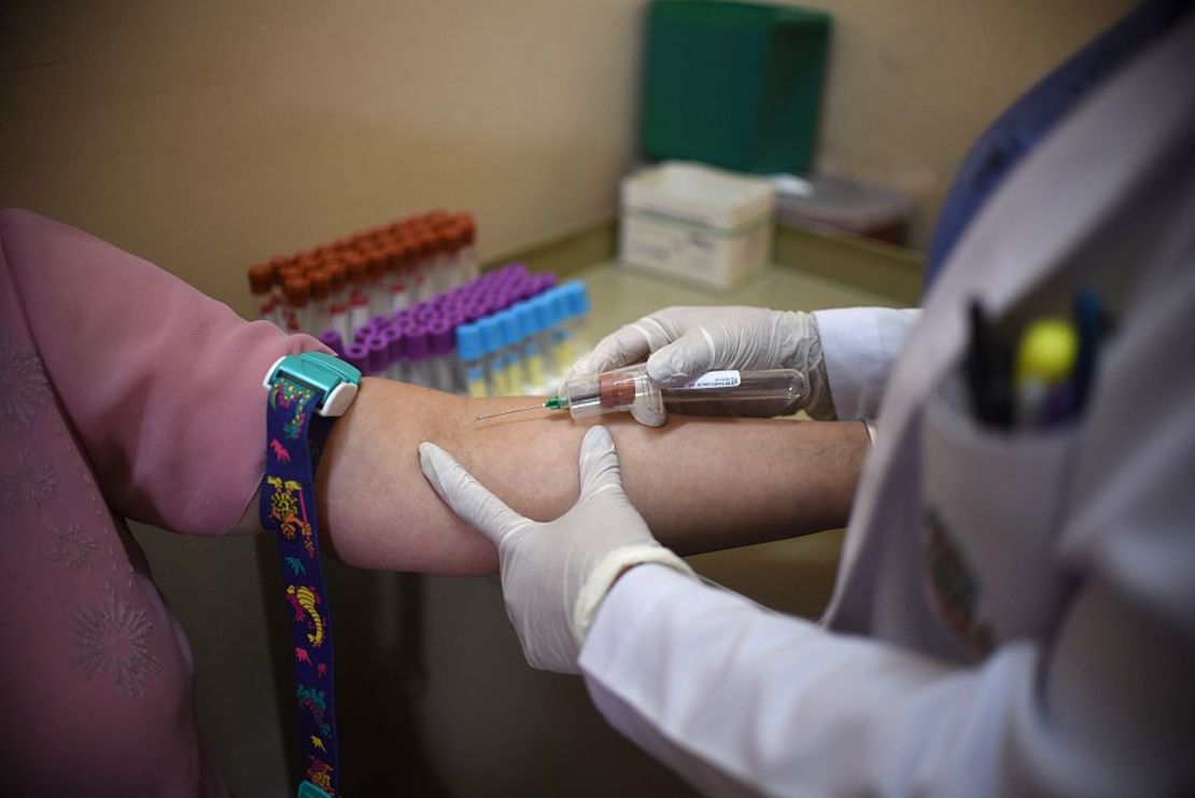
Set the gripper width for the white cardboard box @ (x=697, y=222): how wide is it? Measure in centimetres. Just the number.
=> 13.7
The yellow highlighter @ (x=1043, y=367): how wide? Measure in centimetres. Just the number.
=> 1.9
